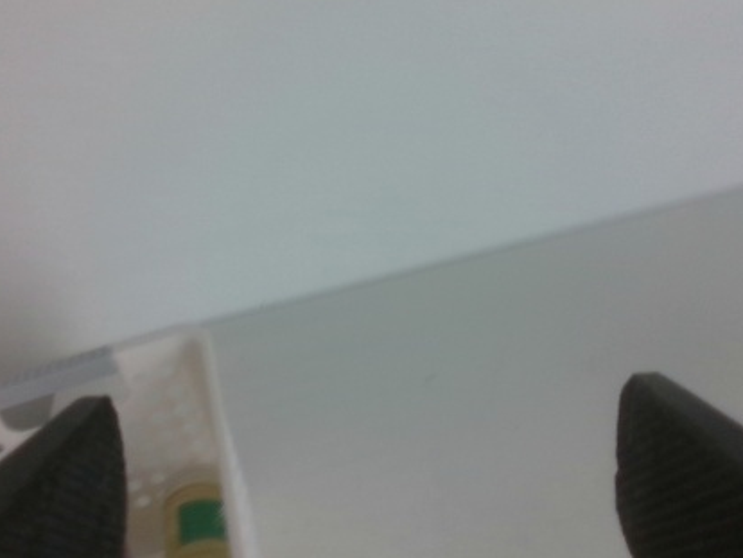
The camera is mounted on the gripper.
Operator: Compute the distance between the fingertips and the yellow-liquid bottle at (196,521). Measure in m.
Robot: 0.385 metres.
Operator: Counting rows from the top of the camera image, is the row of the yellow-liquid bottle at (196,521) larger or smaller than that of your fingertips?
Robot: Larger.
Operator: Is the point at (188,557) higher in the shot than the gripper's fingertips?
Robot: No.
